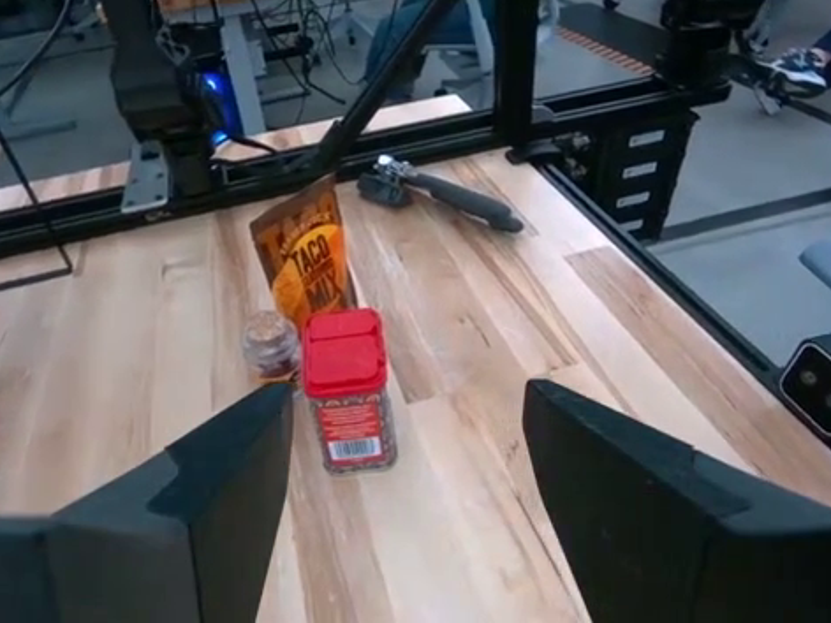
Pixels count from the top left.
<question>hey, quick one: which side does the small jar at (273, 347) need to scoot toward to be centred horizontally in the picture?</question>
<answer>right</answer>
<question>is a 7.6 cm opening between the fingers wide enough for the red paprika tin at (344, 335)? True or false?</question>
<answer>true</answer>
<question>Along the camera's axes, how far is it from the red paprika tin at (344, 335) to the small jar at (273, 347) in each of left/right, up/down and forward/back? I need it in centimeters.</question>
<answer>left: 4.8 cm; down: 1.0 cm; forward: 4.4 cm</answer>
